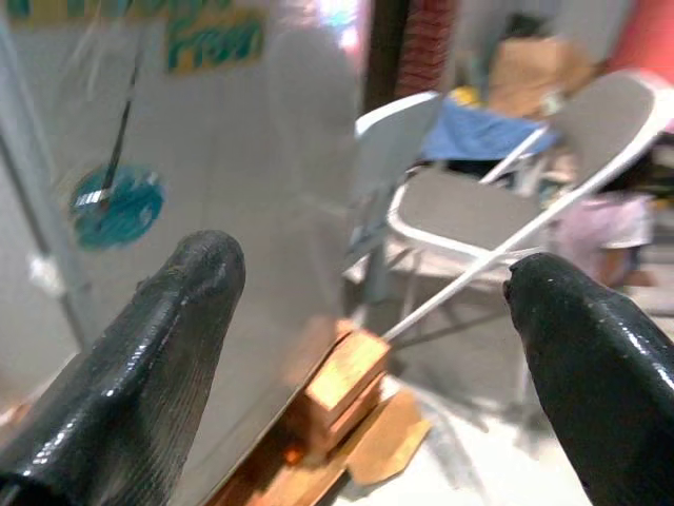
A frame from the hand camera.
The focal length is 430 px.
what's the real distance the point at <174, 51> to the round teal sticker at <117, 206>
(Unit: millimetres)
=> 121
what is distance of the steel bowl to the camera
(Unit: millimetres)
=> Steel bowl not found
